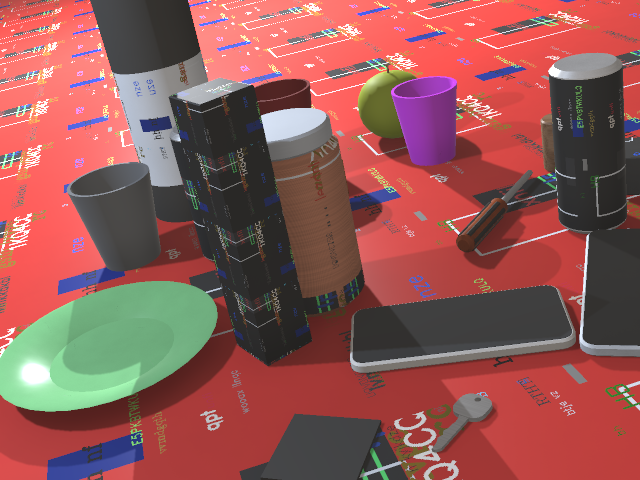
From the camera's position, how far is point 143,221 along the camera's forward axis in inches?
29.80

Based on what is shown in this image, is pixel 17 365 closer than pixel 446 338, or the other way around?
pixel 446 338

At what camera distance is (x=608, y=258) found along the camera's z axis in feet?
2.027

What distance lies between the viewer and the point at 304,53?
54.08 inches

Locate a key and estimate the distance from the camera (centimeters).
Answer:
[464,413], 50.2 centimeters

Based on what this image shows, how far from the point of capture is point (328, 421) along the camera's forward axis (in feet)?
1.709

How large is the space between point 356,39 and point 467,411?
0.989 m

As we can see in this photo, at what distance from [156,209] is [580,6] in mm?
799

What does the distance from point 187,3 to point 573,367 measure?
491 millimetres

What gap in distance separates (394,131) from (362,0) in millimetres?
830

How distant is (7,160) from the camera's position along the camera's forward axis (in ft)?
3.781

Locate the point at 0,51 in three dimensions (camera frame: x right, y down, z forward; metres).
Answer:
(-0.730, -0.431, 1.928)

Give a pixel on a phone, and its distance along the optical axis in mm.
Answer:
(460, 329), 572 mm

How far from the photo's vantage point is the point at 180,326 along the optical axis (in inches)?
25.55

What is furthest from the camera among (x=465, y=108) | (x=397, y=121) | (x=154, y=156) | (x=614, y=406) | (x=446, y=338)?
(x=465, y=108)

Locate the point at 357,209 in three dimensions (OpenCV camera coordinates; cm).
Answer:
(3.5, -2.9, 79.6)

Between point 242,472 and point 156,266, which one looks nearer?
point 242,472

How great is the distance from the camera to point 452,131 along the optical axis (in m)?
0.847

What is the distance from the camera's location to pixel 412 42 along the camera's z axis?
4.287ft
